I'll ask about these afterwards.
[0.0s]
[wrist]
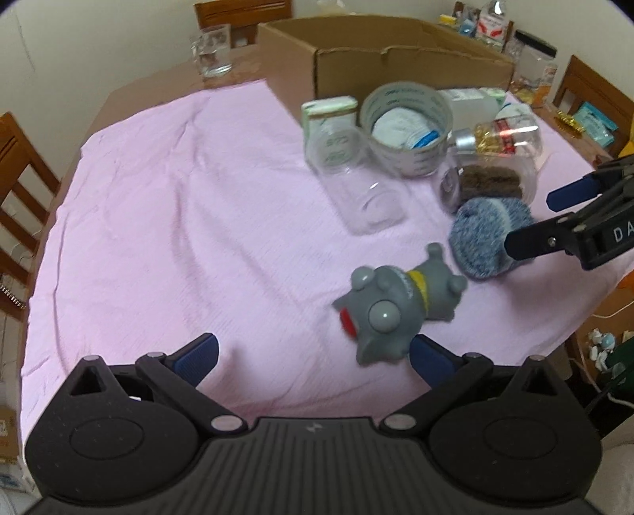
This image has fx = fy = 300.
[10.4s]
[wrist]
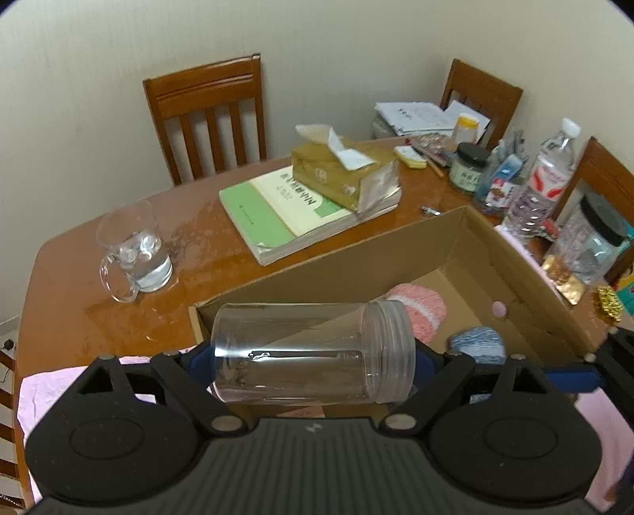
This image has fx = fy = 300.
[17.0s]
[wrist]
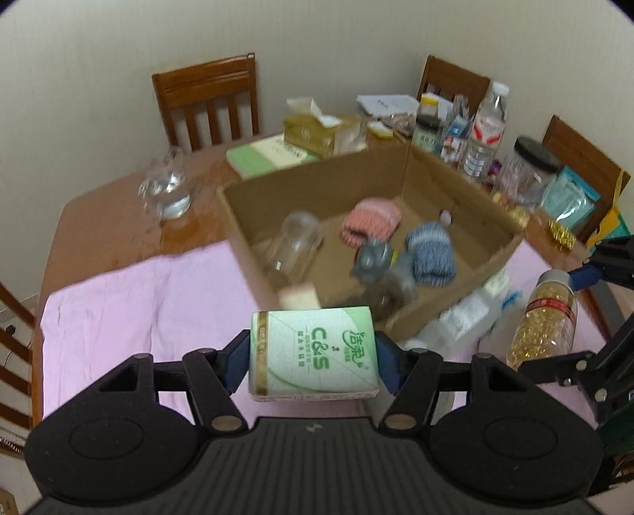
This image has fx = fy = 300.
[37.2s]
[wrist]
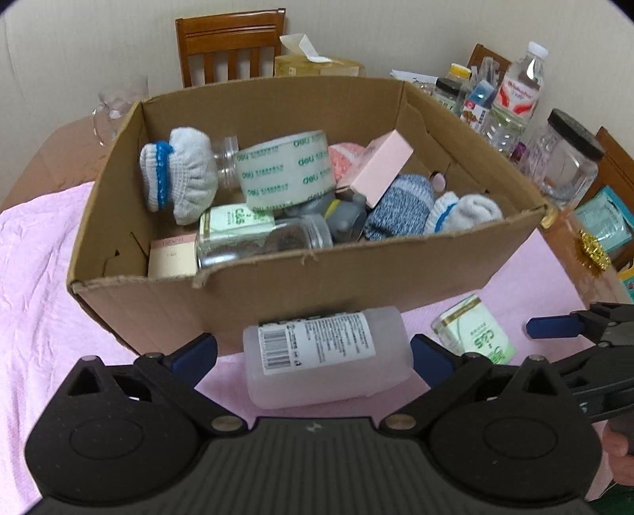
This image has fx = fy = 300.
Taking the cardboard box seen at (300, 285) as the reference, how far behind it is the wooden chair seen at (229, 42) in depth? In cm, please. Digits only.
64.2

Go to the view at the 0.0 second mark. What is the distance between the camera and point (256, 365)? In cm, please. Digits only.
16.9

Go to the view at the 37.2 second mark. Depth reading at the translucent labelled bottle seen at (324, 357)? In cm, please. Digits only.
13.4

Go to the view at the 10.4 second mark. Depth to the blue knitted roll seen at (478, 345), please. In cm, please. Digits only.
24.9

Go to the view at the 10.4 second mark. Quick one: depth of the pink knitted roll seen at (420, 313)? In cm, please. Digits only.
27.8

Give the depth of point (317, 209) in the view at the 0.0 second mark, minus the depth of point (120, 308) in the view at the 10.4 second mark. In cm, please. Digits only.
-8.0

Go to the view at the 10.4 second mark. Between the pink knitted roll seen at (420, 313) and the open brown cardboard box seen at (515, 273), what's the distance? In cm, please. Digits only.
10.9

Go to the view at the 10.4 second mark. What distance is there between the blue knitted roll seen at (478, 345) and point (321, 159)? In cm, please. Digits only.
29.8

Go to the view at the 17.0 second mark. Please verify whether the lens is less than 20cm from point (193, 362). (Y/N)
Y

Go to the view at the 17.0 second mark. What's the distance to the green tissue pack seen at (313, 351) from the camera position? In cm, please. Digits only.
13.4

